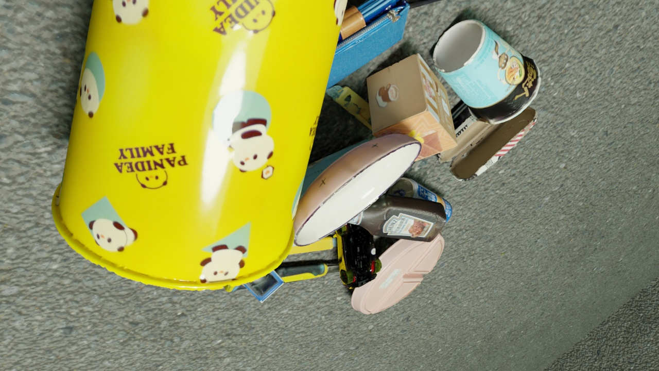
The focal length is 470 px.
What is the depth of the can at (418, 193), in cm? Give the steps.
Endpoints: (392, 185), (451, 213)
Physical size ≈ 11.3 cm
Size in pixels = √((451 - 392)² + (213 - 185)²) = 65 px
Distance = focal length × physical size / size in pixels = 470 × 11.3 / 65 = 81.7 cm
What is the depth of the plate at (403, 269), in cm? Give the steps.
Endpoints: (438, 234), (365, 314)
Physical size ≈ 21.1 cm
Size in pixels = √((438 - 365)² + (314 - 234)²) = 108 px
Distance = focal length × physical size / size in pixels = 470 × 21.1 / 108 = 91.8 cm
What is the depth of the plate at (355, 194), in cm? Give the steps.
Endpoints: (294, 243), (421, 143)
Physical size ≈ 19.5 cm
Size in pixels = √((421 - 294)² + (243 - 143)²) = 162 px
Distance = focal length × physical size / size in pixels = 470 × 19.5 / 162 = 56.6 cm
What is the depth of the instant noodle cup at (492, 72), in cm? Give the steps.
Endpoints: (440, 37), (527, 107)
Physical size ≈ 15.1 cm
Size in pixels = √((527 - 440)² + (107 - 37)²) = 112 px
Distance = focal length × physical size / size in pixels = 470 × 15.1 / 112 = 63.4 cm
